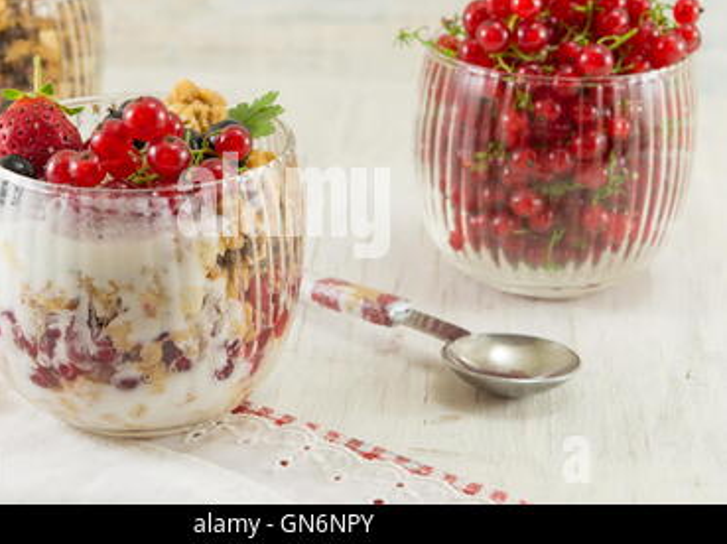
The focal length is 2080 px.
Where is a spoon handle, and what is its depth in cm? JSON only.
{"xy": [377, 308], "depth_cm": 59.3}
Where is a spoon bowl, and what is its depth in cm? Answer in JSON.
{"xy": [511, 363], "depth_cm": 56.5}
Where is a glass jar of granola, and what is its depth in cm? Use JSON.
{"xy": [140, 280], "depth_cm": 50.2}
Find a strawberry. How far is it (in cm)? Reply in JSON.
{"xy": [34, 127], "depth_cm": 51.6}
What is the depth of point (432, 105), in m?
0.621
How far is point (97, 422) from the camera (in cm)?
52.6
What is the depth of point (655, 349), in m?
0.593
